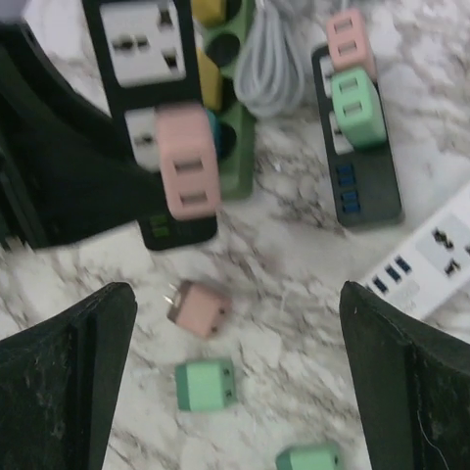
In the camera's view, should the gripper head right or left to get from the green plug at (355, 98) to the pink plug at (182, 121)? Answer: Left
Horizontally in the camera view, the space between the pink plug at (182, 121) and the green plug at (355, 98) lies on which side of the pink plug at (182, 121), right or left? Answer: Right
